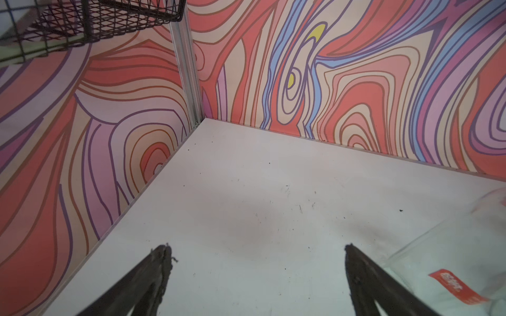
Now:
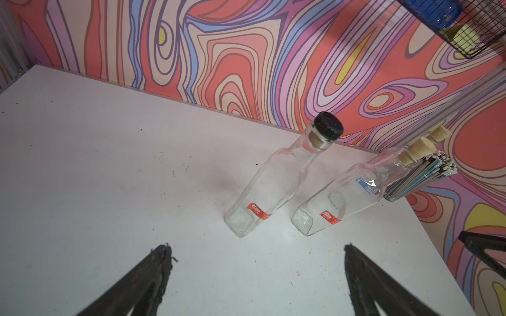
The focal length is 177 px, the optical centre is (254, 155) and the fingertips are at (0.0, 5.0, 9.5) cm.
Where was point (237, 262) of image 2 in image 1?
out of view
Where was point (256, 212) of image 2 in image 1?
[450, 287]
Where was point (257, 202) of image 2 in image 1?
[454, 272]
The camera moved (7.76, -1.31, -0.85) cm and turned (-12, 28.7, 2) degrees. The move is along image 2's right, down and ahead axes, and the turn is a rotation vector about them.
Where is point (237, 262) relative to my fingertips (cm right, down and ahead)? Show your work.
In image 1: out of view, so can't triangulate
Depth ≈ 31.5 cm
Right of the camera ≈ -3.0 cm
Down from the camera ≈ 17.9 cm
From the fingertips = (right, down, depth) − fingertips = (-3.0, 17.9, 31.5) − (0.0, 5.0, 9.5) = (-3.0, 12.9, 22.0) cm
Is that point where the fingertips would close? no
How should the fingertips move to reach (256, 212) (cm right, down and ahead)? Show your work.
In image 1: (450, 287)
Lens distortion: small
Corrected for the turn = (450, 287) rotated by (12, -28.7, -2) degrees = (309, 206)
Disparity in x = 309 − 256 = 53 px
Pixels from centre = 309 − 254 = 55 px
Depth = (focal length × move right − pixels from centre × move ahead) / disparity = (177 × 7.76 − 55 × (-0.85)) / 53 = (1373.52 − (-46.75)) / 53 = 1420.27 / 53 = 26.8 cm
Right of the camera ≈ 0.3 cm
Down from the camera ≈ 8.2 cm
From the fingertips = (right, down, depth) − fingertips = (0.3, 8.2, 26.8) − (0.0, 5.0, 9.5) = (0.3, 3.2, 17.3) cm
Is that point where the fingertips would close? no
